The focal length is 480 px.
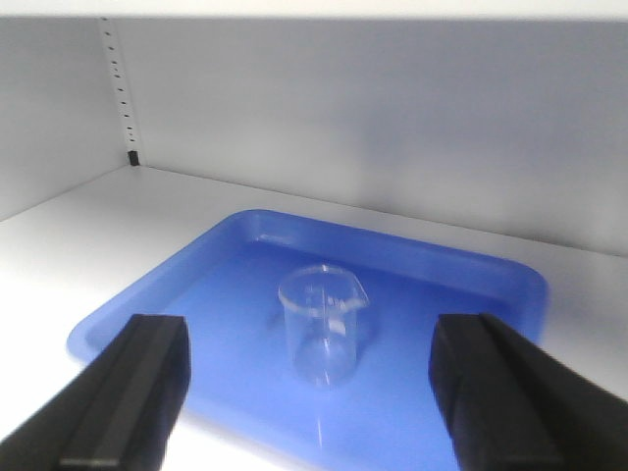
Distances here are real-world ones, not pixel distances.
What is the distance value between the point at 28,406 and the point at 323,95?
0.438m

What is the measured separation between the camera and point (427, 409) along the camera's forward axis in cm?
35.1

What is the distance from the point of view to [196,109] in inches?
27.66

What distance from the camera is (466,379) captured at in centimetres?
8.8

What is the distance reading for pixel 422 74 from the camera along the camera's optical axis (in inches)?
20.99

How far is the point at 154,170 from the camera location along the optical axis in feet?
2.693

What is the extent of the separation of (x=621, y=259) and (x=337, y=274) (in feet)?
1.093

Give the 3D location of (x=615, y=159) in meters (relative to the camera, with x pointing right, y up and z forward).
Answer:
(0.297, 0.060, 0.480)

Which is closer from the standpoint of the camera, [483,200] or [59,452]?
[59,452]

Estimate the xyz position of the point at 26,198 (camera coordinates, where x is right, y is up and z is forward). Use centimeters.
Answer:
(-39.0, 2.9, 66.4)

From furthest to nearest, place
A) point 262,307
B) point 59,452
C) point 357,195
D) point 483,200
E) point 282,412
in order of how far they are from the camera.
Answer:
point 357,195 > point 483,200 > point 262,307 > point 282,412 > point 59,452

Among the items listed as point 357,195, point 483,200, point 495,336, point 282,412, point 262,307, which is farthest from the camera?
point 357,195

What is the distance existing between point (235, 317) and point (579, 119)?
387 mm

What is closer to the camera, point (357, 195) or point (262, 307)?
point (262, 307)

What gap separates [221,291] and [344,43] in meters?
0.312

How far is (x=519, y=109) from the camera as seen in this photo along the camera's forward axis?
1.649ft

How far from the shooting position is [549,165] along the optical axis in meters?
0.512

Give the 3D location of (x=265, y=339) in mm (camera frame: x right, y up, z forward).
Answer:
(-42, -104, 423)

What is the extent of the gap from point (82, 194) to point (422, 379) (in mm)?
592

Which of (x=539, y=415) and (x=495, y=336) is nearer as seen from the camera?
(x=539, y=415)

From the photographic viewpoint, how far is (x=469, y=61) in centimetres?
50.6

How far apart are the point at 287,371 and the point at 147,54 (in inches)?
20.63

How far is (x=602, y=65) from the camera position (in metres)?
0.453
